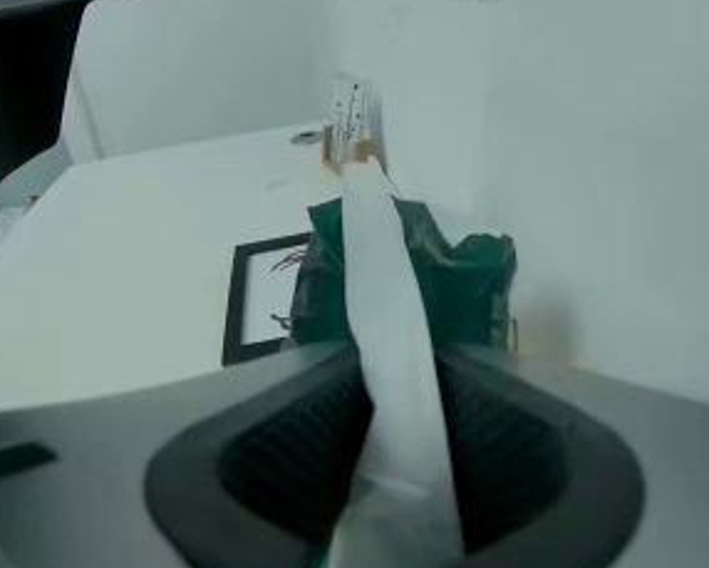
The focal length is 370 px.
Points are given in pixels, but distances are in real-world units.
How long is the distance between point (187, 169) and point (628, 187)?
2.051ft

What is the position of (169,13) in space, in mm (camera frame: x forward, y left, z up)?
(902, 608, 775)

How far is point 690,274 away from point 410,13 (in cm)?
29.1

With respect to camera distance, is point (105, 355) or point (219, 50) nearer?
point (105, 355)

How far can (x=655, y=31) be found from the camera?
0.260 ft

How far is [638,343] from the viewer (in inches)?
5.61

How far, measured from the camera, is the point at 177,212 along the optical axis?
489mm

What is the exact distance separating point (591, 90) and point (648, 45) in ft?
0.112

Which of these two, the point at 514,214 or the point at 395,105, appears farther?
the point at 395,105

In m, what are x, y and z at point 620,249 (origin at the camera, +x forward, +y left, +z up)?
(0.136, -0.111, 0.008)

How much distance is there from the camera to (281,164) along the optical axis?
56.9 centimetres

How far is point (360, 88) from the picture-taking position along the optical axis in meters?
0.431

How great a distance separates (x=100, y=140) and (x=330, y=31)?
0.899 metres

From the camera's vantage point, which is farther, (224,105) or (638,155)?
(224,105)

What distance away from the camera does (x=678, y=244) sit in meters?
0.107

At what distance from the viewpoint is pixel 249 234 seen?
1.429 feet

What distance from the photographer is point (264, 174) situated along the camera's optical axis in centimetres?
54.6

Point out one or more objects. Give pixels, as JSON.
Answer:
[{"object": "dark green box", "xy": [469, 281]}, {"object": "white tissue", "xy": [383, 264]}]
